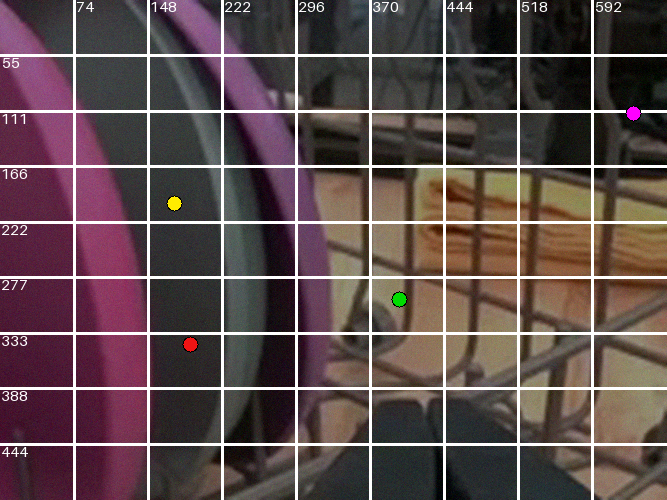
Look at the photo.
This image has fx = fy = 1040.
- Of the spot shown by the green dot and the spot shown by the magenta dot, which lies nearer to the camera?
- The closer one is the spot shown by the green dot.
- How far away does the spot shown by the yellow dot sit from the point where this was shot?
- It's 29.4 centimetres away.
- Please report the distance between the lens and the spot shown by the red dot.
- Its depth is about 29.3 centimetres.
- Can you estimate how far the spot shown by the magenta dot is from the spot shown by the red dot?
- Approximately 55.0 centimetres.
